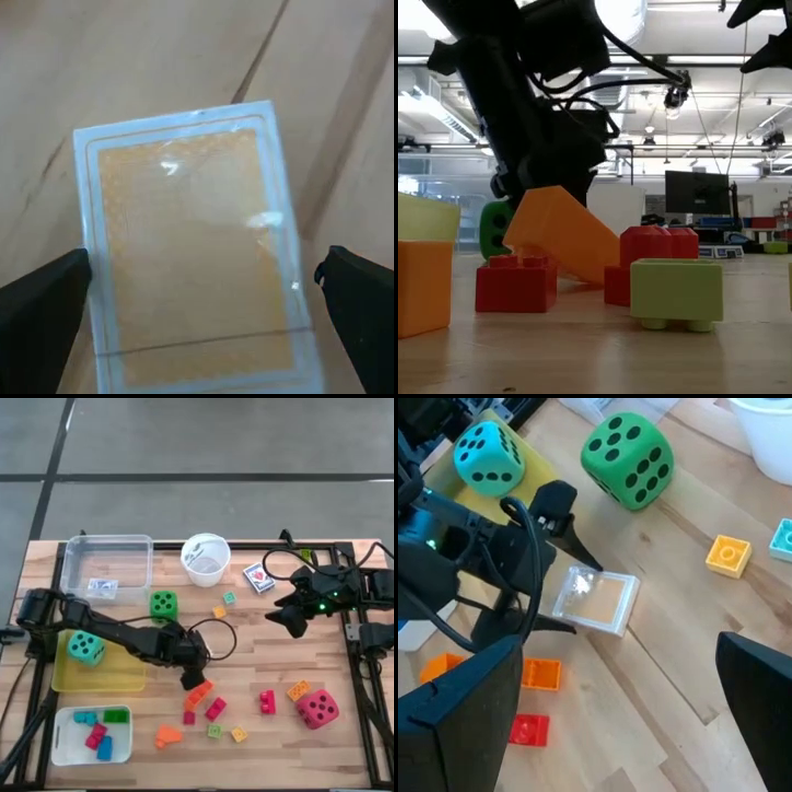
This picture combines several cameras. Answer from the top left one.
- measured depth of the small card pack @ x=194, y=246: 11.0 cm
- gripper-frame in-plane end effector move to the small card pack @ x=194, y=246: left: 0.3 cm, up: 0.4 cm
